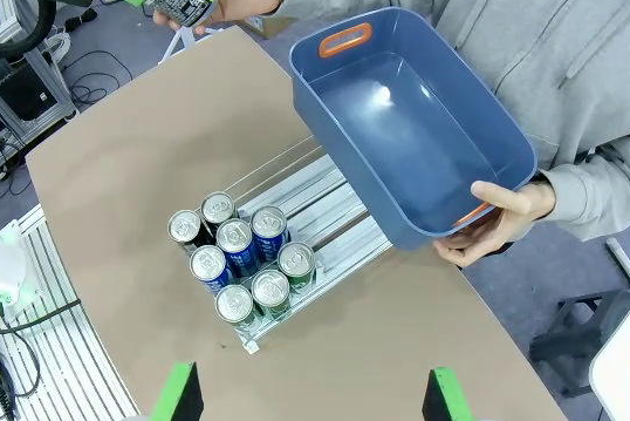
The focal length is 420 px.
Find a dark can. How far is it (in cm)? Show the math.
Position in the image: (268, 221)
Edges: (254, 237), (287, 229)
Size in pixels = sqrt((287 - 254)**2 + (237 - 229)**2) = 34 px
Actual size ~ 4.8 cm
Distance from the camera = focal length * actual size / size in pixels = 420 * 4.8 / 34 = 59.3 cm
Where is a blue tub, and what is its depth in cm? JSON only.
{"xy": [412, 127], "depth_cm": 53.0}
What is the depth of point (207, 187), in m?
0.771
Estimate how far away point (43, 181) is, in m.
0.782
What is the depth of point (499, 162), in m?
0.491
